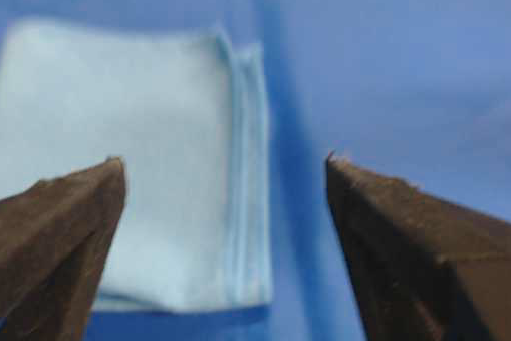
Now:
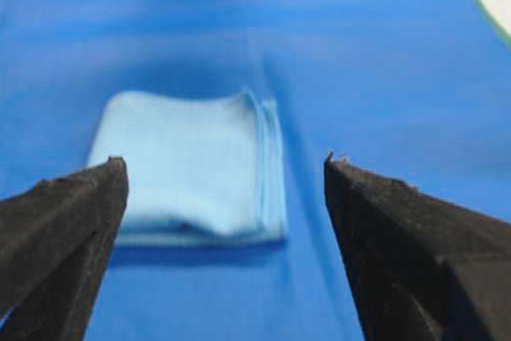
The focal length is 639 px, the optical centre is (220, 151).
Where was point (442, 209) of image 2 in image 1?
on the gripper
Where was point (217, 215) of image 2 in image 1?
[169, 271]
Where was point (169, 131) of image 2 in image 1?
[100, 98]
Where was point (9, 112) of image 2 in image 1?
out of view
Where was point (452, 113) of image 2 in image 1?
out of view
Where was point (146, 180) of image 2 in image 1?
hidden
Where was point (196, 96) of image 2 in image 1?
[142, 27]
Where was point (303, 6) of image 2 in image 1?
out of view
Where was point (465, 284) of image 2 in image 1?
on the gripper
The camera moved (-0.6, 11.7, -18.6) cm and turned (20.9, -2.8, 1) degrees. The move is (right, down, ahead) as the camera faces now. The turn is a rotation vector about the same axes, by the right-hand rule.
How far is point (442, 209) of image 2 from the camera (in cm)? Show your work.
In image 1: it moves with the camera, so can't triangulate
Depth by eye ~ 11.8 cm
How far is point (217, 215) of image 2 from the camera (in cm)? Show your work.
In image 1: (169, 271)
Lens distortion: small
Without the rotation = (169, 271) rotated by (-20.9, 2.8, -1) degrees = (200, 543)
Shift in y = 543 - 215 = 328 px
Pixels from centre = 543 - 151 = 392 px
Depth = (focal length * move down - pixels from centre * move ahead) / shift = (639 * 11.7 - 392 * (-18.6)) / 328 = (7476.3 - (-7291.2)) / 328 = 14767.5 / 328 = 45.0 cm
